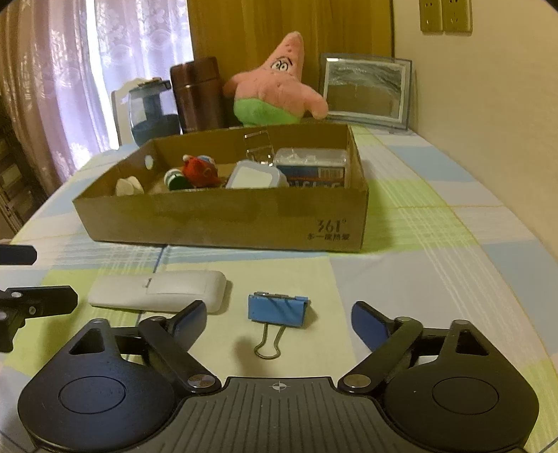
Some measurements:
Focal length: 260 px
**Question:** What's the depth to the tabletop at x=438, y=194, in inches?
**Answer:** Close to 12in.

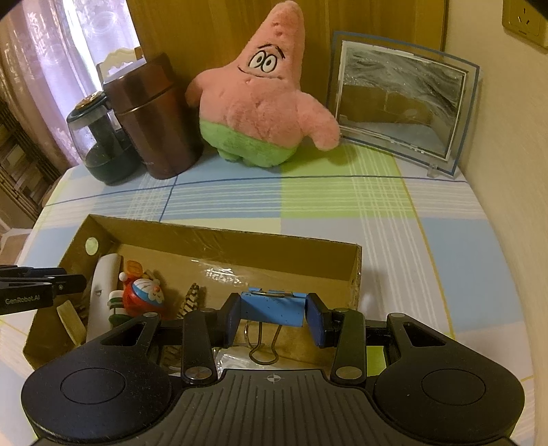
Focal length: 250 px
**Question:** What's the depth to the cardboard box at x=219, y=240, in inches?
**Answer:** Close to 10in.

